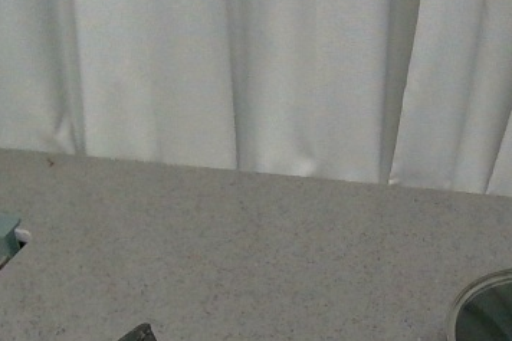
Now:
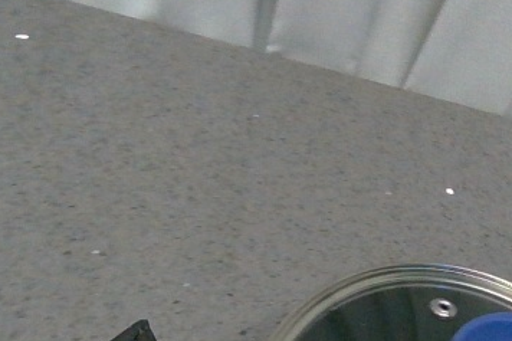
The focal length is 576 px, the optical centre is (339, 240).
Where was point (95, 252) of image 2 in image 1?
[321, 305]
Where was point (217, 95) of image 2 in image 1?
[365, 214]
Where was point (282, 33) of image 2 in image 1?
[398, 171]
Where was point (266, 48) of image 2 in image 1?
[389, 181]
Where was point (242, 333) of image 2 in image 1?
[418, 339]
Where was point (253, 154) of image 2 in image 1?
[398, 244]
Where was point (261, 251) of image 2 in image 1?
[417, 296]
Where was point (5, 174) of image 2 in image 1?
[258, 270]
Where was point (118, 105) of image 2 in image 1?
[308, 227]
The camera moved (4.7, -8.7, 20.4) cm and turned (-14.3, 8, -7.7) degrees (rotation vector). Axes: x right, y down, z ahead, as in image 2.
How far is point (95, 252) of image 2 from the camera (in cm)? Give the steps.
Match in image 1: (321, 305)
Lens distortion: small
With the camera's turn undone = (321, 305) rotated by (14.3, -8, 7.7) degrees = (240, 152)
Disparity in x = 240 - 95 = 145 px
Pixels from centre = 240 - 339 = -99 px
Depth = (focal length * move right - pixels from centre * move ahead) / disparity = (576 * 4.7 - (-99) * 20.4) / 145 = (2707.2 - (-2019.6)) / 145 = 4726.8 / 145 = 32.6 cm
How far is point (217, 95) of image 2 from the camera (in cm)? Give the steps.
Match in image 1: (365, 214)
Lens distortion: small
With the camera's turn undone = (365, 214) rotated by (14.3, -8, 7.7) degrees = (297, 63)
Disparity in x = 297 - 217 = 80 px
Pixels from centre = 297 - 339 = -42 px
Depth = (focal length * move right - pixels from centre * move ahead) / disparity = (576 * 4.7 - (-42) * 20.4) / 80 = (2707.2 - (-856.8)) / 80 = 3564 / 80 = 44.5 cm
